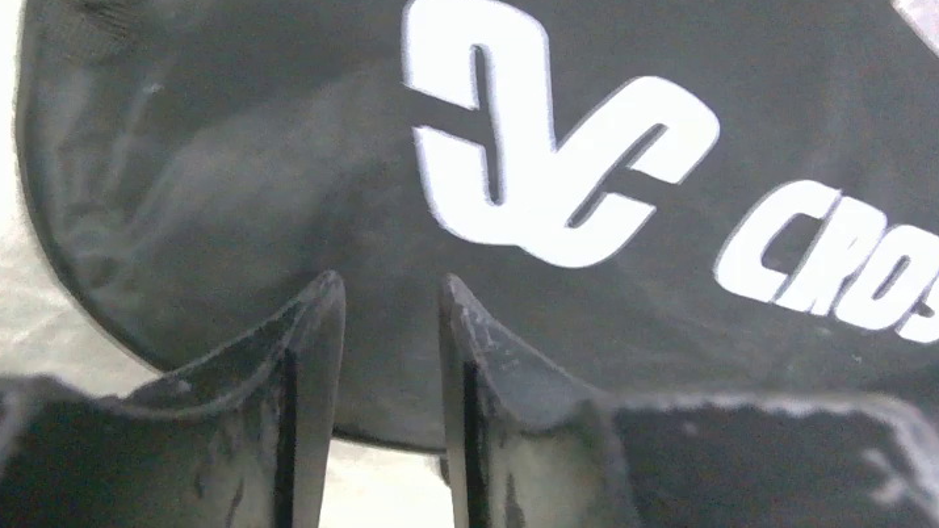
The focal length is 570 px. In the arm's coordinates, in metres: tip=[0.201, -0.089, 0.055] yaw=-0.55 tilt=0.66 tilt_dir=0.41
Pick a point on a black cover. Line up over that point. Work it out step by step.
Black cover: pixel (242, 61)
Going straight down, the gripper lands at: (365, 254)
Gap right in the image ≈ -0.029 m
Gap up in the image ≈ 0.055 m
Image right, in the arm's axes = (cos(yaw), sin(yaw)) = (cos(-0.55), sin(-0.55)) = (0.853, -0.523)
Image up, in the arm's axes = (-sin(yaw), cos(yaw)) = (0.523, 0.853)
Move = gap right × image right + gap up × image up = -0.029 × (0.853, -0.523) + 0.055 × (0.523, 0.853) = (0.004, 0.062) m
Target = tip + move = (0.201, -0.089) + (0.004, 0.062) = (0.205, -0.027) m
Length of the move = √(0.004² + 0.062²) = 0.062 m
Already lined up (within 0.02 m)? 0.062 ≥ 0.02, so no
